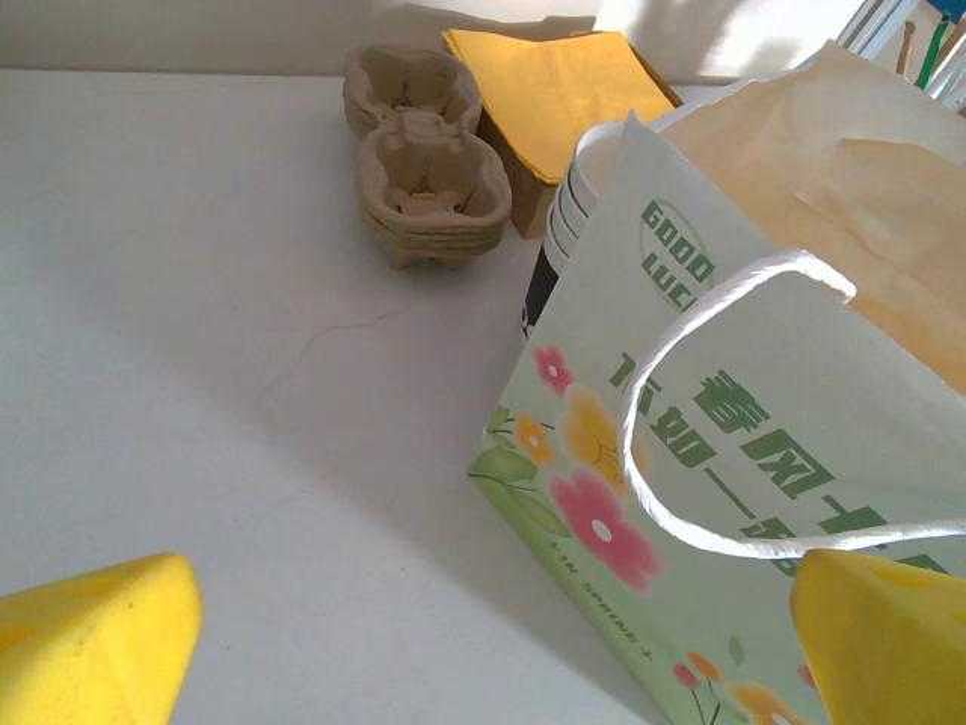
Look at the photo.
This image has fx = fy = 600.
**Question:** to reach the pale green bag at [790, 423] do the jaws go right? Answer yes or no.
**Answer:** Yes

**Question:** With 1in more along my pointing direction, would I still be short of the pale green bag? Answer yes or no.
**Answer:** Yes

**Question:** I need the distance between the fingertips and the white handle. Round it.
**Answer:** Approx. 3in

